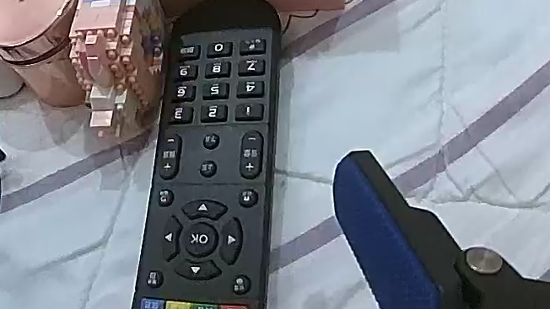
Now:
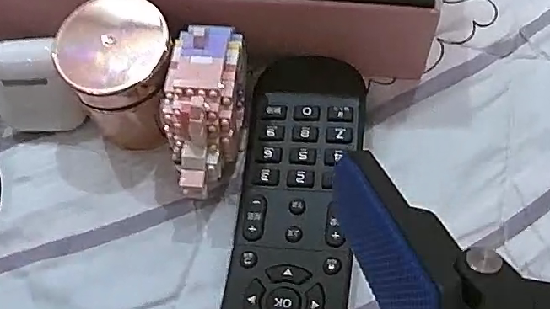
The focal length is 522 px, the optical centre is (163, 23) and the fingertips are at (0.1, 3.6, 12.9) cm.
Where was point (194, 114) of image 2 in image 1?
[91, 52]
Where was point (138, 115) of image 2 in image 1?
[58, 69]
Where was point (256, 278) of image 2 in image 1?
[172, 215]
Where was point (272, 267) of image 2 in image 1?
[188, 203]
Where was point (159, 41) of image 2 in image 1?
out of view
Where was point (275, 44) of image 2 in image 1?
out of view
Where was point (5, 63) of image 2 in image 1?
out of view
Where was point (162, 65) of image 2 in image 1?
[67, 13]
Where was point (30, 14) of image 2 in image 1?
out of view
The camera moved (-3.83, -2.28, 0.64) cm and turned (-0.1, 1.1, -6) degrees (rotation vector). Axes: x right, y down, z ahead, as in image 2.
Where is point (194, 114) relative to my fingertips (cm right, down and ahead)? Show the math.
In image 1: (91, 52)
Lens distortion: small
Corrected for the turn = (91, 52) rotated by (0.1, -1.1, 6) degrees = (78, 43)
Parallax in x = 78 − 194 = -116 px
Pixels from centre = 78 − 163 = -85 px
Depth = (focal length × move right − pixels from centre × move ahead) ÷ parallax = (522 × (-3.83) − (-85) × 0.64) ÷ (-116) = (-1999.26 − (-54.4)) ÷ (-116) = -1944.86 ÷ (-116) = 16.8 cm
Right of the camera = (x − centre x) × depth ÷ focal length = (194 − 163) × 16.8 ÷ 522 = 1.0 cm
Down from the camera = (y − centre y) × depth ÷ focal length = (114 − 23) × 16.8 ÷ 522 = 2.9 cm
Offset = (right, down, depth) − fingertips = (1.0, 2.9, 16.8) − (0.1, 3.6, 12.9) = (0.9, -0.7, 3.9) cm
Would closing now pinch that exact spot? no
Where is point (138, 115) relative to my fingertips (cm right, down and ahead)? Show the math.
In image 1: (58, 69)
Lens distortion: small
Corrected for the turn = (58, 69) rotated by (0.1, -1.1, 6) degrees = (43, 56)
Parallax in x = 43 − 138 = -95 px
Pixels from centre = 43 − 163 = -120 px
Depth = (focal length × move right − pixels from centre × move ahead) ÷ parallax = (522 × (-3.83) − (-120) × 0.64) ÷ (-95) = (-1999.26 − (-76.8)) ÷ (-95) = -1922.46 ÷ (-95) = 20.2 cm
Right of the camera = (x − centre x) × depth ÷ focal length = (138 − 163) × 20.2 ÷ 522 = -1.0 cm
Down from the camera = (y − centre y) × depth ÷ focal length = (115 − 23) × 20.2 ÷ 522 = 3.6 cm
Offset = (right, down, depth) − fingertips = (-1.0, 3.6, 20.2) − (0.1, 3.6, 12.9) = (-1.1, 0.0, 7.3) cm
Would closing now pinch that exact spot? no
